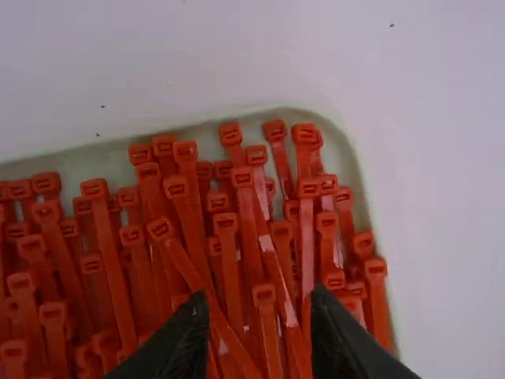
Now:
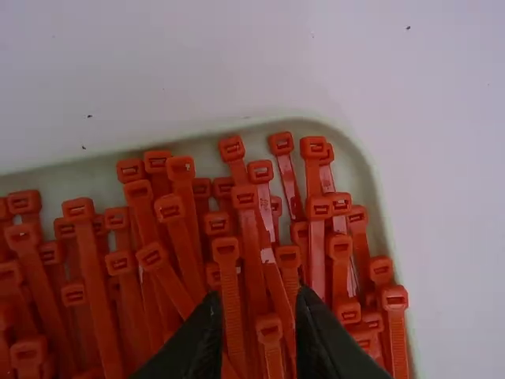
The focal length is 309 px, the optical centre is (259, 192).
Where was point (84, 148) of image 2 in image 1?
[98, 135]
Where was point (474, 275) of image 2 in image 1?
[450, 250]
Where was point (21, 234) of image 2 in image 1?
[44, 211]
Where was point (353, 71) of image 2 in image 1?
[341, 65]
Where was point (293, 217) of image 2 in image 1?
[286, 197]
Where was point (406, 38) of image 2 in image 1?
[390, 35]
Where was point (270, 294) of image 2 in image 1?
[265, 264]
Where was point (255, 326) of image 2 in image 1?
[251, 291]
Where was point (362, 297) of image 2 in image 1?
[347, 267]
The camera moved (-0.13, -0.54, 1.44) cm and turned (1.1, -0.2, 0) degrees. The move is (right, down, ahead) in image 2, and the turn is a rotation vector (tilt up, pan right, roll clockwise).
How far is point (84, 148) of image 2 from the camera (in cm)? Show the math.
Same point in image 1: (98, 135)
Lens distortion: small
Corrected for the turn = (98, 135) rotated by (-1.1, 0.2, 0) degrees = (100, 141)
Shift in x = 100 − 84 = 16 px
Pixels from centre = 100 − 259 = -159 px
Depth = (focal length × move right − pixels from centre × move ahead) ÷ shift = (309 × (-0.13) − (-159) × 1.44) ÷ 16 = (-40.17 − (-228.96)) ÷ 16 = 188.79 ÷ 16 = 11.8 cm
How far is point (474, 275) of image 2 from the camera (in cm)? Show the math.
Same point in image 1: (450, 250)
Lens distortion: small
Corrected for the turn = (450, 250) rotated by (-1.1, 0.2, 0) degrees = (452, 256)
Shift in x = 452 − 474 = -22 px
Pixels from centre = 452 − 259 = 193 px
Depth = (focal length × move right − pixels from centre × move ahead) ÷ shift = (309 × (-0.13) − 193 × 1.44) ÷ (-22) = (-40.17 − 277.92) ÷ (-22) = -318.09 ÷ (-22) = 14.5 cm
